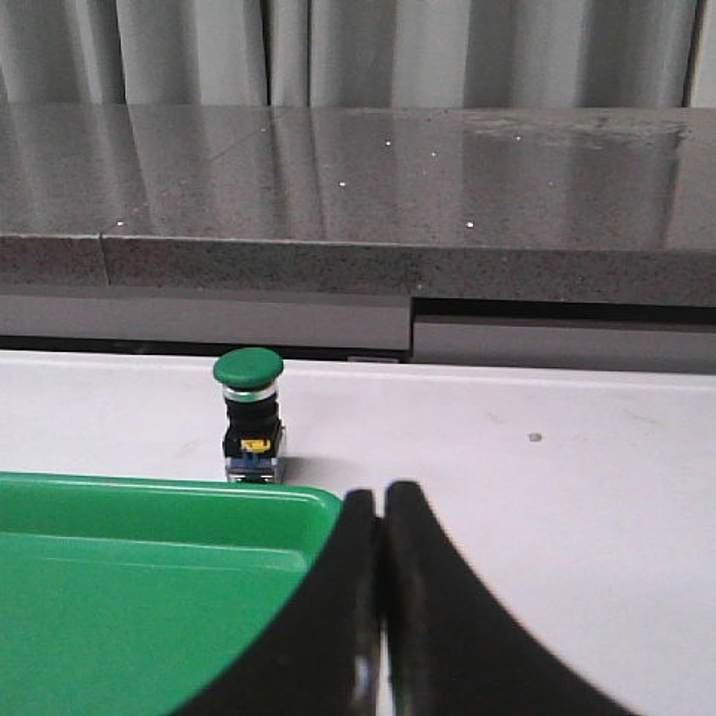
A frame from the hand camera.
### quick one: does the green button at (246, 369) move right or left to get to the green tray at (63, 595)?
left

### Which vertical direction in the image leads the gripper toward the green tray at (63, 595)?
down

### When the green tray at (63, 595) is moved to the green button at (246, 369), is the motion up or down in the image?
up

